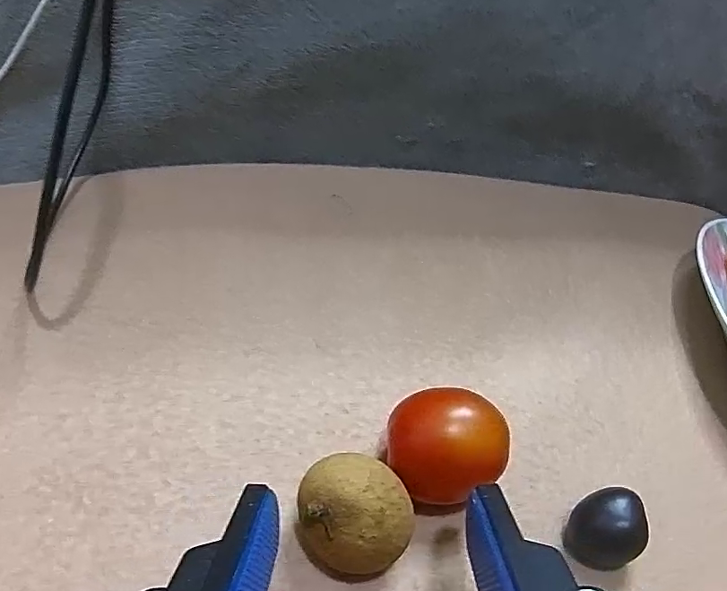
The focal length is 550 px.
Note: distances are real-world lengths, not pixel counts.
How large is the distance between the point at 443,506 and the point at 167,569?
0.075m

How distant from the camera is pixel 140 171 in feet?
0.717

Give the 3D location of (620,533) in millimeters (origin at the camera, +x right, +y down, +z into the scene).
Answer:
(71, 64, 129)

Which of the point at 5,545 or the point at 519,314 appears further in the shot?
the point at 519,314

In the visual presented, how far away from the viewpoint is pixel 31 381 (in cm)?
14.0

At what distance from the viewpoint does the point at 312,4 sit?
19.0 cm

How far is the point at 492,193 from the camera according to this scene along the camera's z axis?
26.2 cm

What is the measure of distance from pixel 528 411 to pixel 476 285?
0.057 meters

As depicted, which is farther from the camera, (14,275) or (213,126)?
(213,126)

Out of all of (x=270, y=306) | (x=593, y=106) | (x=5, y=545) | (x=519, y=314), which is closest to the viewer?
(x=5, y=545)

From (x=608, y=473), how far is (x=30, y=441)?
17.6 cm

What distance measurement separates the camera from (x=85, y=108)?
0.642 ft

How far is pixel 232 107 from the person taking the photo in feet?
0.705

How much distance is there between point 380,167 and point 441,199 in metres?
0.033

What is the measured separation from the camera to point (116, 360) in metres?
0.153

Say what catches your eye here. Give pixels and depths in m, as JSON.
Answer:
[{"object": "brown round fruit", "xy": [355, 515], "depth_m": 0.114}, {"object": "big red tomato", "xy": [447, 445], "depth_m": 0.130}]

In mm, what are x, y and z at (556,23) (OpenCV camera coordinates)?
(83, -122, 212)

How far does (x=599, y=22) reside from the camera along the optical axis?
0.701ft
